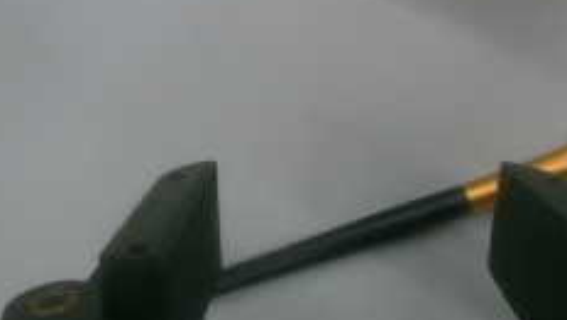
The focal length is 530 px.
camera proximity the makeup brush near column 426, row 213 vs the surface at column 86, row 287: surface at column 86, row 287
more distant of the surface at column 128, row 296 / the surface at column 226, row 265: surface at column 226, row 265
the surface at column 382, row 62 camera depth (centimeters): 15.4
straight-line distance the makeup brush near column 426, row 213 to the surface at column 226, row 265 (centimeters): 5.7
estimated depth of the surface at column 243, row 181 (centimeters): 15.5
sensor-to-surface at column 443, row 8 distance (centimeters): 15.3
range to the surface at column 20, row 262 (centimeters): 16.7
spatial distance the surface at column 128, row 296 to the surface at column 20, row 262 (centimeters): 11.6
